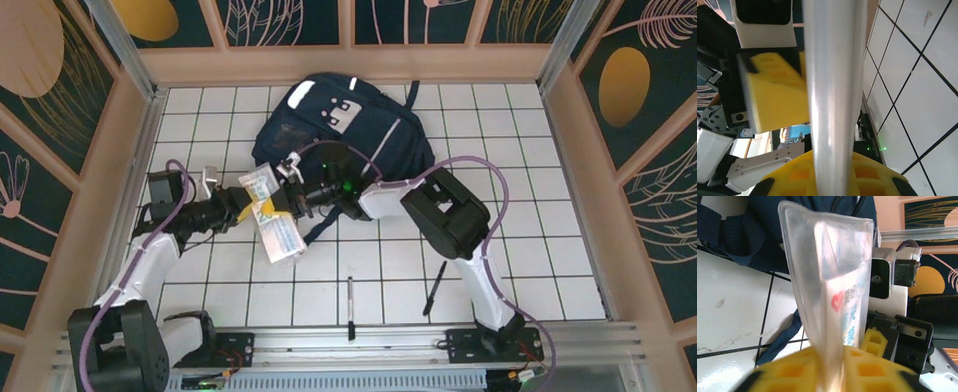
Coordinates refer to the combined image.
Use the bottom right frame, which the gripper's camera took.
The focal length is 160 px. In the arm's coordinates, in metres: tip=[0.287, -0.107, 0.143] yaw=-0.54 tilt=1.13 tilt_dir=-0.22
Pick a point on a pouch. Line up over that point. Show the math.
Pouch: pixel (827, 277)
Going straight down, the gripper lands at: (702, 320)
Offset right in the picture ≈ -0.006 m, ignoring height (the point only appears right of the landing spot because of the viewpoint)
Offset up in the picture ≈ 0.044 m
Picture right, in the arm's axes = (cos(yaw), sin(yaw)) = (cos(-0.54), sin(-0.54)) = (0.858, -0.514)
Picture up, in the arm's axes = (-sin(yaw), cos(yaw)) = (0.514, 0.858)
Move = offset right · picture right + offset up · picture up = -0.006 · (0.858, -0.514) + 0.044 · (0.514, 0.858) = (0.017, 0.041) m
Target = tip + move = (0.287, -0.107) + (0.017, 0.041) = (0.304, -0.066) m
Length of the move = √(0.017² + 0.041²) = 0.044 m
Lined up before the move (within 0.02 m)? 0.044 ≥ 0.02, so no
